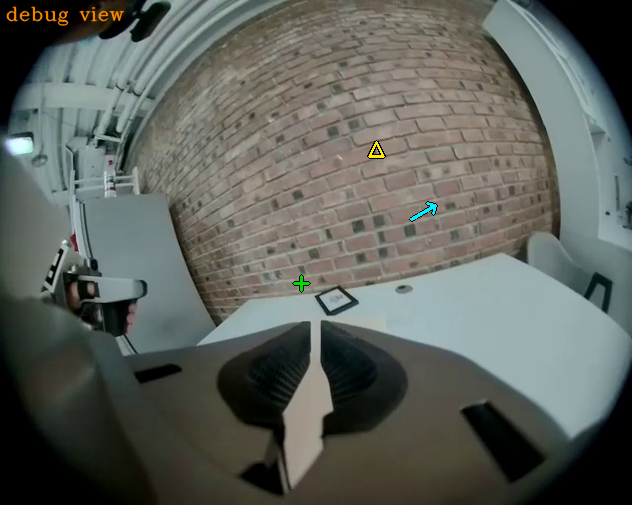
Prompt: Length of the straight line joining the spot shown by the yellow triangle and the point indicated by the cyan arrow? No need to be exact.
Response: 31 cm.

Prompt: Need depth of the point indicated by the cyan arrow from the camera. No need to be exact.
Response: 46 cm.

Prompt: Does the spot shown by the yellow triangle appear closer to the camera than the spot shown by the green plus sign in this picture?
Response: Yes.

